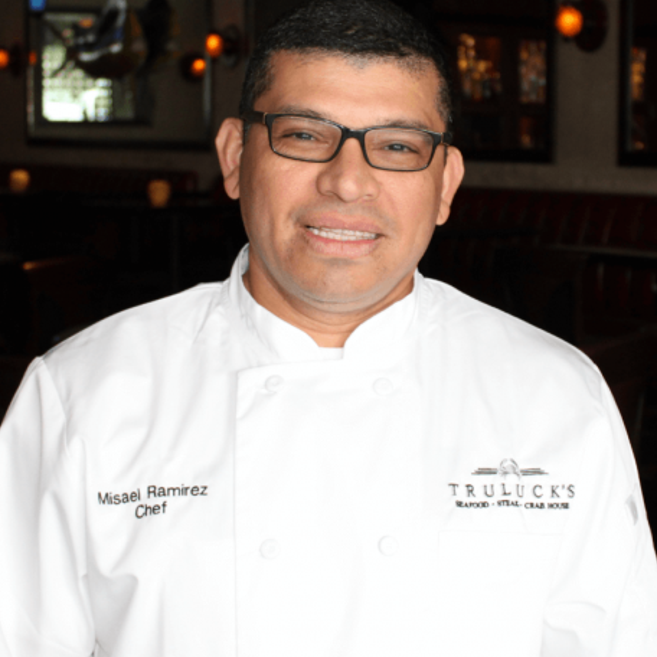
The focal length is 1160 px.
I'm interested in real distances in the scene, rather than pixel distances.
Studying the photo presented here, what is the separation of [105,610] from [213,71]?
27.7 ft

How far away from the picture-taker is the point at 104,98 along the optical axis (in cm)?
1041

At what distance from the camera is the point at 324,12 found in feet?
3.55

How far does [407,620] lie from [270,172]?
43 centimetres

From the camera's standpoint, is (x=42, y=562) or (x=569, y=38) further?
(x=569, y=38)

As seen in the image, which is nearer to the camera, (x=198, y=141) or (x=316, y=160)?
(x=316, y=160)

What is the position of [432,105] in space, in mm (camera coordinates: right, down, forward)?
(99, -212, 1111)

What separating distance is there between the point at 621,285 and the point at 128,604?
5316mm

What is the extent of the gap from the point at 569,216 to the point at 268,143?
5588 mm

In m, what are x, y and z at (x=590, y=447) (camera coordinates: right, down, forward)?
(0.24, 0.11, 1.07)

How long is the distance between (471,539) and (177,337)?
13.5 inches

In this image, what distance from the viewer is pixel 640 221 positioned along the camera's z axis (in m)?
6.20

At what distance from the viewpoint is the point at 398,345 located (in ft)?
3.70

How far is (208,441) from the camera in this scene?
106cm

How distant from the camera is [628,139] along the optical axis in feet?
21.5

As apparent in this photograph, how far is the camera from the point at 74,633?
103cm

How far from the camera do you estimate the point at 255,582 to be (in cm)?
100

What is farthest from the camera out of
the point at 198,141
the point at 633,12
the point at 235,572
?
the point at 198,141

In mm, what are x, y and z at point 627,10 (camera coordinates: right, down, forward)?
(1647, -1750, 6467)

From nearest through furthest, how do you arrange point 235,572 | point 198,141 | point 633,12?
1. point 235,572
2. point 633,12
3. point 198,141

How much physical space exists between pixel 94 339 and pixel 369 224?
29 cm

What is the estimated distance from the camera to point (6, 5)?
11225 millimetres
